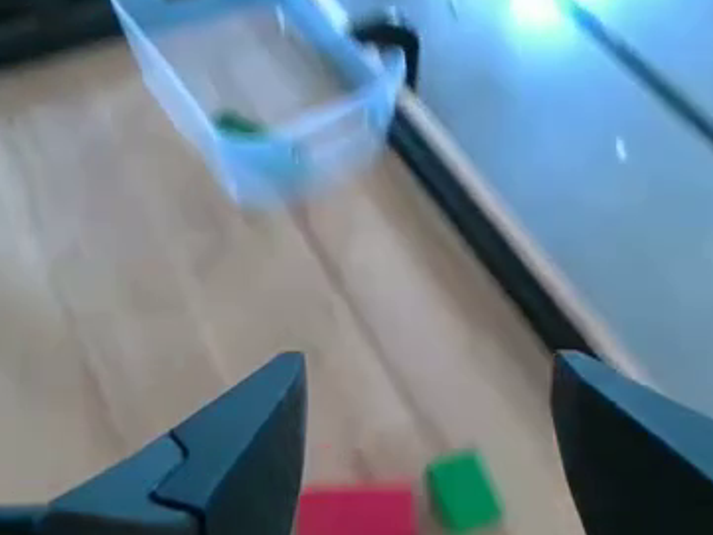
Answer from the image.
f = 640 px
How far is the spot at pixel (510, 374) from me, looking through this camera (millimetres)? Answer in JSON. Answer: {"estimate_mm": 393}
is the spot at pixel (64, 91) behind the spot at pixel (166, 443) depth-wise
Answer in JSON. Answer: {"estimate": true}
Am I right that the spot at pixel (463, 101) is closer to the camera than the spot at pixel (433, 202), or not? Answer in JSON. Answer: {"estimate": false}
Give the 3D distance separating the spot at pixel (433, 202) and the spot at pixel (688, 283). Answer in millimetres. Answer in JSON. Answer: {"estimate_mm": 1279}
Give me the range from the camera to the spot at pixel (662, 376). Answer in millimetres. Answer in JSON. Answer: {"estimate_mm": 1357}
Tell me the distance from the viewpoint to the spot at pixel (688, 283). Answer in millimetres. Answer in JSON. Answer: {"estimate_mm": 1503}
What's the 3D distance the spot at pixel (662, 376) to the spot at pixel (166, 443) (millimetres)? Answer in JSON. Answer: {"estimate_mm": 1470}
